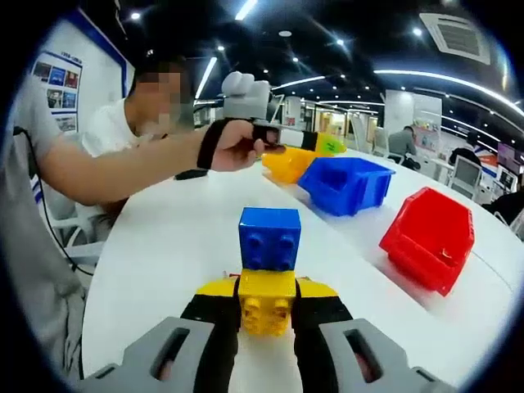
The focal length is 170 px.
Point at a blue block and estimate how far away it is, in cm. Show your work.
Position in the image: (268, 231)
Opposite edges: (240, 238), (299, 240)
Span in pixels = sqrt((299 - 240)^2 + (240 - 238)^2) = 59 px
Real span ≈ 3.1 cm
Depth = focal length * real span / span in pixels = 170 * 3.1 / 59 = 8.9 cm
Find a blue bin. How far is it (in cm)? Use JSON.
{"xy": [342, 194], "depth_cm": 25.5}
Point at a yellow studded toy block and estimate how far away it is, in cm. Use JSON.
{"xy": [266, 291], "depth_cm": 8.4}
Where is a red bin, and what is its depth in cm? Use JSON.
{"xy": [410, 241], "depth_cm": 14.0}
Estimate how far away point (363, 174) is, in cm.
24.4
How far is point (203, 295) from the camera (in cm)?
7.8
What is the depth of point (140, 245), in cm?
19.1
